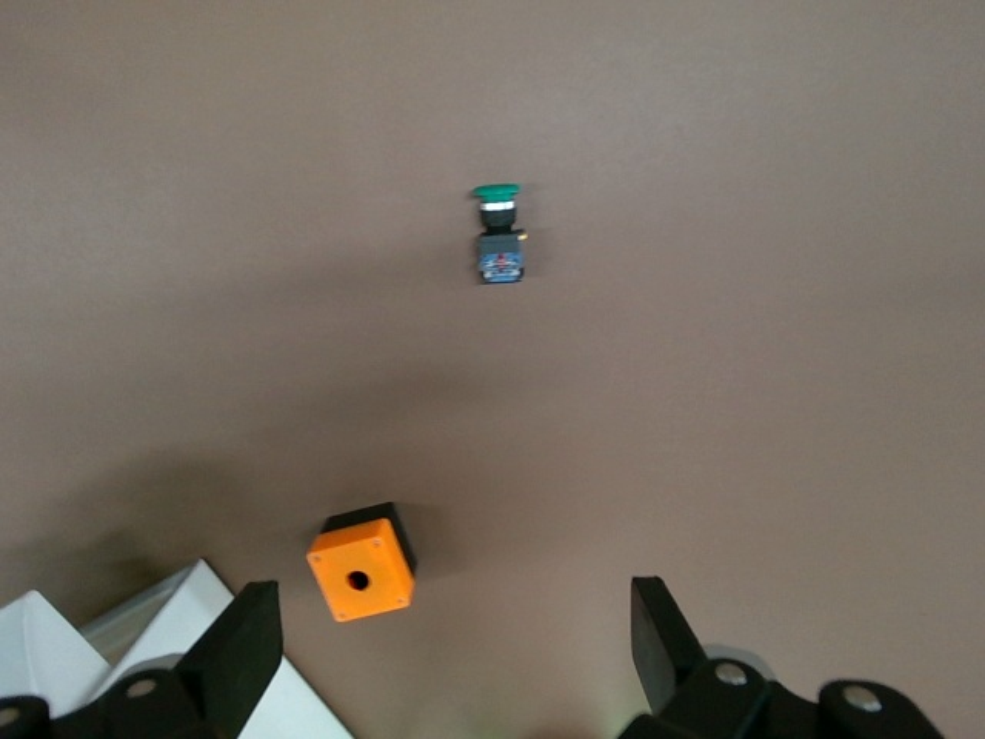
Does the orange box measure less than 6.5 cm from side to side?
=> no
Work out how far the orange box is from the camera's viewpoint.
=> 54.1 cm
